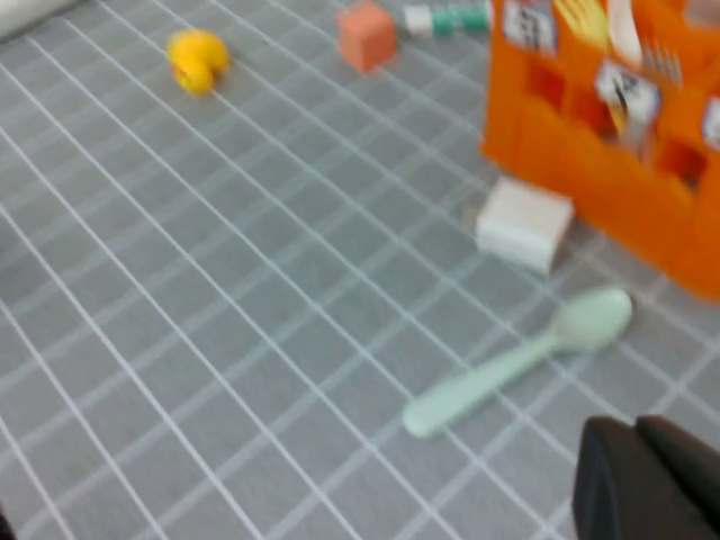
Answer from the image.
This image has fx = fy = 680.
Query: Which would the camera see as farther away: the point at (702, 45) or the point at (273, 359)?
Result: The point at (273, 359).
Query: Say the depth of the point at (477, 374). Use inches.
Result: ~16.4 inches.
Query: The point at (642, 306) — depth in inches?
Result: ~17.6 inches.
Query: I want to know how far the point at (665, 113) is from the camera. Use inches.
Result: ~14.8 inches.
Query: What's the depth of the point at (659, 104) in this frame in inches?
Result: ~14.8 inches.
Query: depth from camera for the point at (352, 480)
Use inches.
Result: ~15.5 inches.
